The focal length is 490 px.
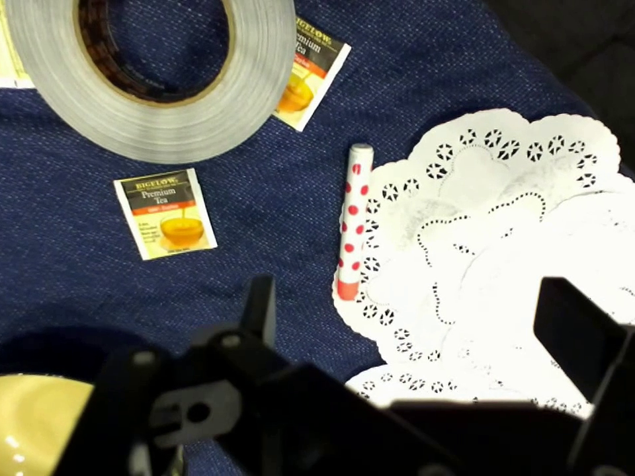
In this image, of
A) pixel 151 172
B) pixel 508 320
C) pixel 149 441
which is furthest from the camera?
pixel 508 320

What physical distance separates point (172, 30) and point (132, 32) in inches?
0.90

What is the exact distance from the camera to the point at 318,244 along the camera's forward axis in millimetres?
370

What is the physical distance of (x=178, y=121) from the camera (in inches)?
10.44

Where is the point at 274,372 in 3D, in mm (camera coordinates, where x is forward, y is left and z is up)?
(98, 9, -27)

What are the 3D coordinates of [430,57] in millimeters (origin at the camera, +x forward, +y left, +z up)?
(313, -72, 116)

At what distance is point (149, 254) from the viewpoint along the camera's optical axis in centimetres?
35.5

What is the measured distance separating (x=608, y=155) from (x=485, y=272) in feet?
0.409

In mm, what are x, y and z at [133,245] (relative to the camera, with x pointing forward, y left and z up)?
(352, 134, -6)

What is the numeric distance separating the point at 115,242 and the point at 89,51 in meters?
0.146

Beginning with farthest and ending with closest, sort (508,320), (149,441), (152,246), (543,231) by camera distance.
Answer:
1. (508,320)
2. (543,231)
3. (152,246)
4. (149,441)

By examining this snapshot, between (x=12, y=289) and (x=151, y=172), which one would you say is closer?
(x=151, y=172)

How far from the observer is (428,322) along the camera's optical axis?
16.43 inches

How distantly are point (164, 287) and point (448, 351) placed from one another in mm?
251

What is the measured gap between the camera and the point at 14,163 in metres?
0.316

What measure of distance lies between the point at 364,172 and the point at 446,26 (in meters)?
0.104

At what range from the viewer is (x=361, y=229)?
0.356 m

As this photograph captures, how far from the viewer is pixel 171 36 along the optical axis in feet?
0.949

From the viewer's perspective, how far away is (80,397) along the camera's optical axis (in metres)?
0.399

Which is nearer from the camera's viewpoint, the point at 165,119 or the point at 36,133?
the point at 165,119

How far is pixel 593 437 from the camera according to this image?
0.076 metres

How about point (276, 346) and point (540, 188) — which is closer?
point (540, 188)
